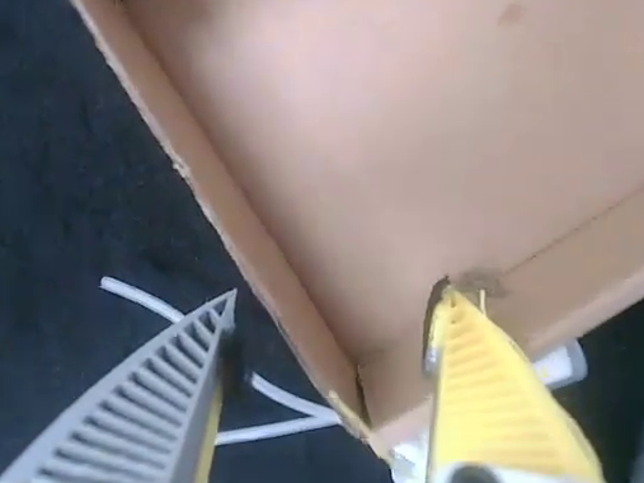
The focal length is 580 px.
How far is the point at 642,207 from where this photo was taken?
0.608ft

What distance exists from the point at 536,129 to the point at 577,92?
1.8 centimetres

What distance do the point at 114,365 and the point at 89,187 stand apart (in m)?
0.07

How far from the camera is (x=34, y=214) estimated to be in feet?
0.69

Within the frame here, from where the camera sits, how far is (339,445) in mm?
196

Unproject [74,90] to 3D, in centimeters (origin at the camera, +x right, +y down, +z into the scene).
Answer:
(-9.0, -5.5, 20.8)

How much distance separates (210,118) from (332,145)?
44 millimetres

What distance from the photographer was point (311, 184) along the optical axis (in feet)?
0.66

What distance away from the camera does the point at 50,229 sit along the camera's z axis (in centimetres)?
20.8

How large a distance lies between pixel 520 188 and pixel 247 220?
9.3 cm

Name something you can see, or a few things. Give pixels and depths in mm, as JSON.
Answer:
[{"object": "cardboard box", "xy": [421, 121], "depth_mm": 200}]

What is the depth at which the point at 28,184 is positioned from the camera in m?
0.21

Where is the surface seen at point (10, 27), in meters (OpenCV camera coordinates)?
(-0.115, -0.079, 0.210)

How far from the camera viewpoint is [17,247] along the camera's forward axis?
0.21m

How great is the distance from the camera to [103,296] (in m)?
0.21
